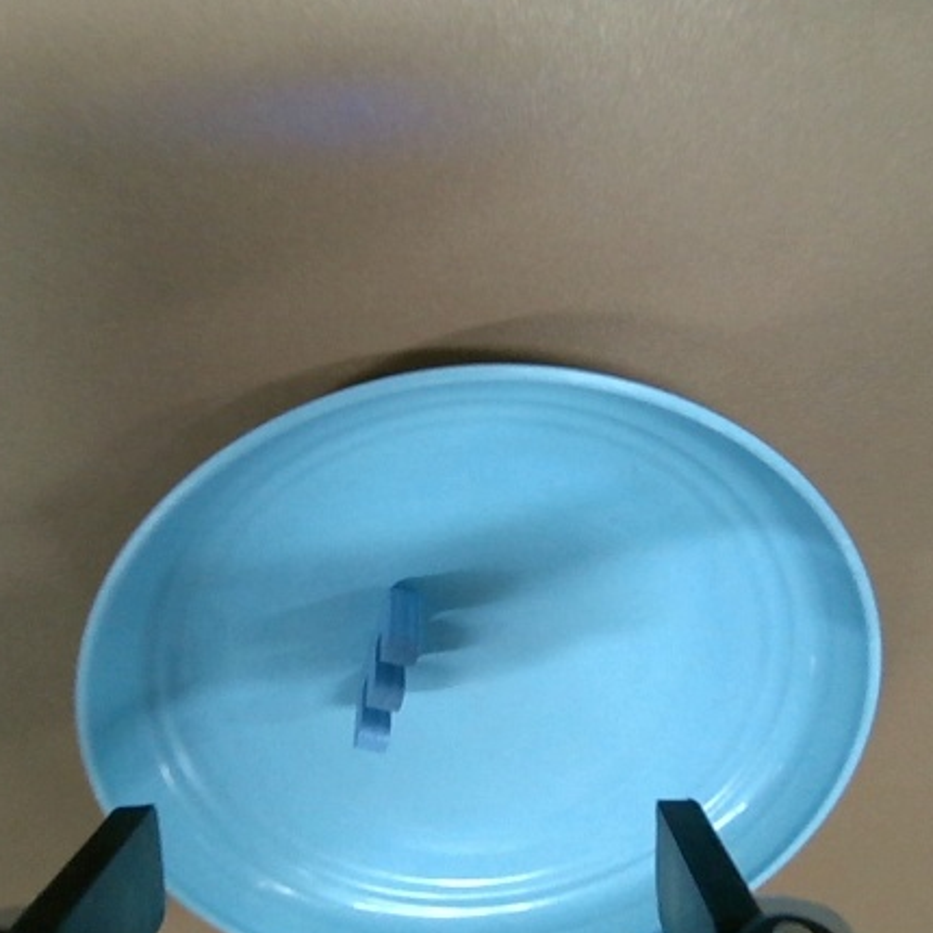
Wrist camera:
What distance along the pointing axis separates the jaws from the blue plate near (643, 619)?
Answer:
approx. 5.8 centimeters
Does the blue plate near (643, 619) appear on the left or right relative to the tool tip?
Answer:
right
